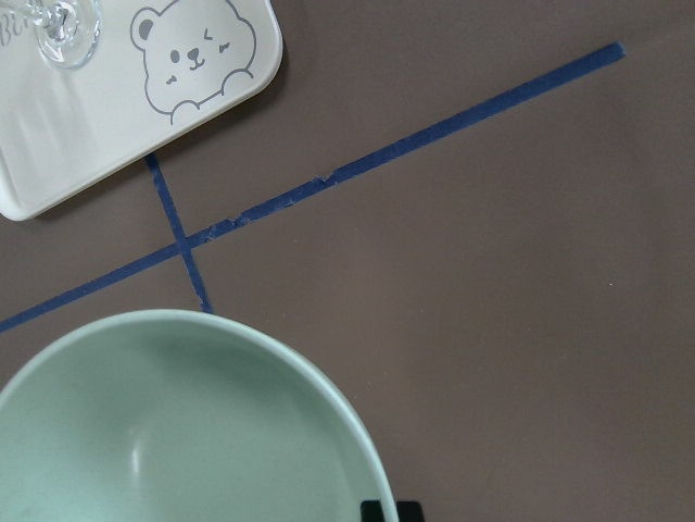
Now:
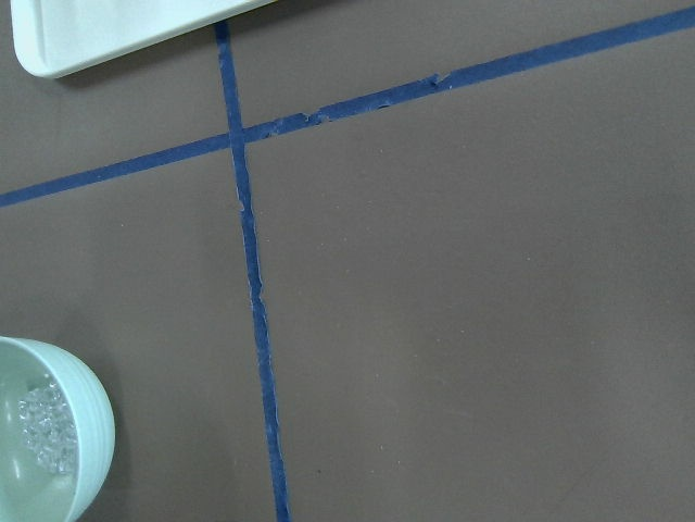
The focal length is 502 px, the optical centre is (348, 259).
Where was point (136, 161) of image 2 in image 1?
[110, 275]
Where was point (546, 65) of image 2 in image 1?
[403, 156]
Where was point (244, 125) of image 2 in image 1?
[187, 234]
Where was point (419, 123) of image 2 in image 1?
[318, 215]
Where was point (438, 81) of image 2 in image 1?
[325, 179]
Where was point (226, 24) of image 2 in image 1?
[153, 155]
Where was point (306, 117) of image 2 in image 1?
[232, 222]
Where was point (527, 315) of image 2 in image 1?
[429, 354]
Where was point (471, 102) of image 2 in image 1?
[353, 193]
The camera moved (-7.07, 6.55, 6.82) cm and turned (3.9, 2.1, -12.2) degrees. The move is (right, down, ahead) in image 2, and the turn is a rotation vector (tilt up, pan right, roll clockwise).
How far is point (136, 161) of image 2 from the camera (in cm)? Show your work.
Same point in image 1: (110, 275)
Lens distortion: small
Without the rotation = (110, 275) rotated by (-3.9, -2.1, 12.2) degrees = (85, 256)
Parallax in y = 256 - 161 = 95 px
Pixels from centre = 256 - 259 = -3 px
Depth = (focal length × move down - pixels from centre × move ahead) / parallax = (502 × 6.55 - (-3) × 6.82) / 95 = (3288.1 - (-20.46)) / 95 = 3308.56 / 95 = 34.8 cm
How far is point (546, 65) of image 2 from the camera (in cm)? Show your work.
Same point in image 1: (403, 156)
Lens distortion: small
Without the rotation = (403, 156) rotated by (-3.9, -2.1, 12.2) degrees = (401, 203)
Parallax in x = 401 - 546 = -145 px
Pixels from centre = 401 - 348 = 53 px
Depth = (focal length × move right - pixels from centre × move ahead) / parallax = (502 × (-7.07) - 53 × 6.82) / (-145) = (-3549.14 - 361.46) / (-145) = -3910.6 / (-145) = 27.0 cm
